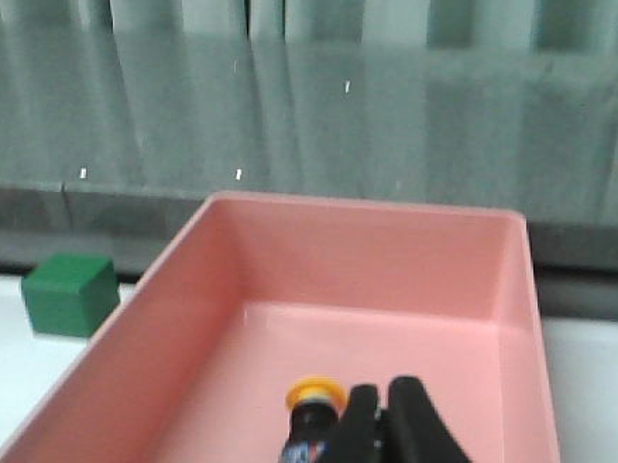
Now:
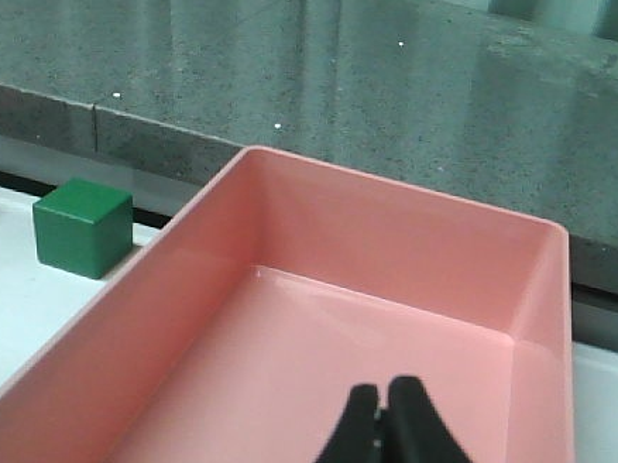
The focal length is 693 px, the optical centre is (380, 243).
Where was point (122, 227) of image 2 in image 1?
[108, 290]
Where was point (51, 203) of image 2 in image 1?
[37, 279]
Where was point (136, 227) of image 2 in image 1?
[122, 288]
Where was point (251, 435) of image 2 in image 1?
[257, 457]
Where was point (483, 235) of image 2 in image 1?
[447, 235]
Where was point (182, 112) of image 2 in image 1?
[147, 178]
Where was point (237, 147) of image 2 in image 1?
[203, 199]
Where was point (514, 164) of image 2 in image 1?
[467, 170]
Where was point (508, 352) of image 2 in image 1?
[494, 343]
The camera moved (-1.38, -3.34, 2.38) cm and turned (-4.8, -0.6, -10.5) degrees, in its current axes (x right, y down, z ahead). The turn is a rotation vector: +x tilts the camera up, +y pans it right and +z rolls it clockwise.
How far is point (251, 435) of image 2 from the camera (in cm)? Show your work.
Same point in image 1: (257, 457)
Lens distortion: small
Corrected for the turn = (257, 457) rotated by (4.8, 0.6, 10.5) degrees = (236, 370)
Disparity in y = 370 - 435 = -65 px
Pixels from centre = 370 - 243 = 127 px
Depth = (focal length * move down - pixels from centre * move ahead) / disparity = (693 * (-3.34) - 127 * 2.38) / (-65) = (-2314.62 - 302.26) / (-65) = -2616.88 / (-65) = 40.3 cm
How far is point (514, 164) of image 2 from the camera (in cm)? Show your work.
Same point in image 1: (467, 170)
Lens distortion: small
Corrected for the turn = (467, 170) rotated by (4.8, 0.6, 10.5) degrees = (493, 129)
Disparity in y = 129 - 164 = -35 px
Pixels from centre = 129 - 243 = -114 px
Depth = (focal length * move down - pixels from centre * move ahead) / disparity = (693 * (-3.34) - (-114) * 2.38) / (-35) = (-2314.62 - (-271.32)) / (-35) = -2043.3 / (-35) = 58.4 cm
